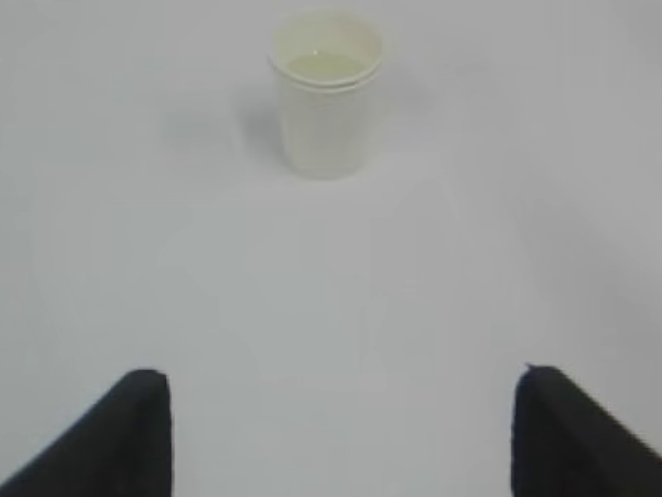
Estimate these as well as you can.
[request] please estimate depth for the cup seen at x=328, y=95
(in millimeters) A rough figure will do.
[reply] roughly 456 mm
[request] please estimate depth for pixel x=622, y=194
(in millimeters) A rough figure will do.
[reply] roughly 523 mm
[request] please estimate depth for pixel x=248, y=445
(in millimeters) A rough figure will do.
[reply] roughly 406 mm
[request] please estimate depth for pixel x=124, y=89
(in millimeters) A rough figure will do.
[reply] roughly 584 mm
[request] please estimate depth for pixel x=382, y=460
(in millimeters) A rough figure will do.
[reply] roughly 401 mm
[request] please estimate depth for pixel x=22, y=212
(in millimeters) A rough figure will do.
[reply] roughly 505 mm
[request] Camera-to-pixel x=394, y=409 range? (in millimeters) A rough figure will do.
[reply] roughly 419 mm
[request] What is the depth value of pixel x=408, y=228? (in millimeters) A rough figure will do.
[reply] roughly 503 mm
